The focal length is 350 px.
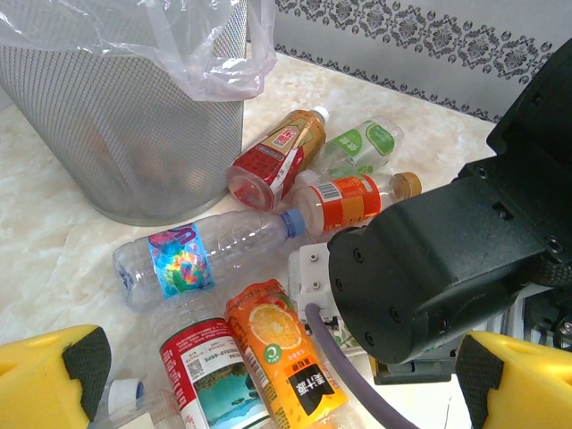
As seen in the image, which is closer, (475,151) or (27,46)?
(27,46)

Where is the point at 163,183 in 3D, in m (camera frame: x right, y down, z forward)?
(-0.121, -0.035, 0.363)

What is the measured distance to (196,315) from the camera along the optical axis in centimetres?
34.0

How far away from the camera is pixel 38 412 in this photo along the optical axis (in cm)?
6.9

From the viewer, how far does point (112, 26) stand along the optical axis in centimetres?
20.7

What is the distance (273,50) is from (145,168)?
0.165 m

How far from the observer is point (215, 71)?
0.265 m

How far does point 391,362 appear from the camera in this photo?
14.1 cm

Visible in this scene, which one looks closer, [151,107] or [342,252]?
[342,252]

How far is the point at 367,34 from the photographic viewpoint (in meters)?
0.640

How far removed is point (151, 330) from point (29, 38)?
0.865ft

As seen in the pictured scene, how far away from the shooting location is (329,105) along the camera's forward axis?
0.579 metres

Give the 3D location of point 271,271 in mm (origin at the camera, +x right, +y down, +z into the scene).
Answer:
(-10, 60, 395)

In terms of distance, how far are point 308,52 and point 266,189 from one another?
453 mm

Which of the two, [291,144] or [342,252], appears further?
[291,144]

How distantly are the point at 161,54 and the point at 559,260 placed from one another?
237 millimetres

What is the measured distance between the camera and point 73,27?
20.4 cm
